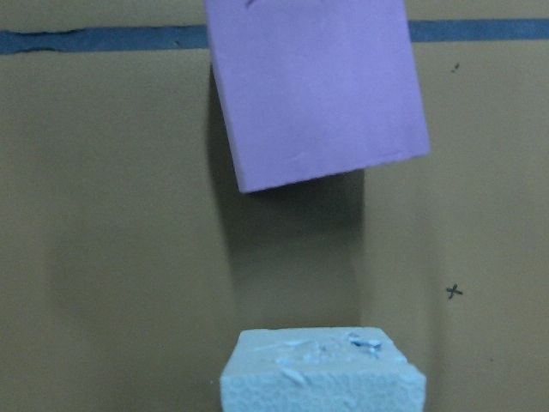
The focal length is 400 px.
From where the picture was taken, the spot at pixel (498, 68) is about 18.9cm away.
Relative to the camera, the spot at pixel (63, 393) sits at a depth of 16.8cm.
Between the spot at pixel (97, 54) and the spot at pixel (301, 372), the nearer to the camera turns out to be the spot at pixel (301, 372).
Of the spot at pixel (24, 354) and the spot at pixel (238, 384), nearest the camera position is the spot at pixel (238, 384).
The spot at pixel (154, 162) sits 17.0cm from the camera.
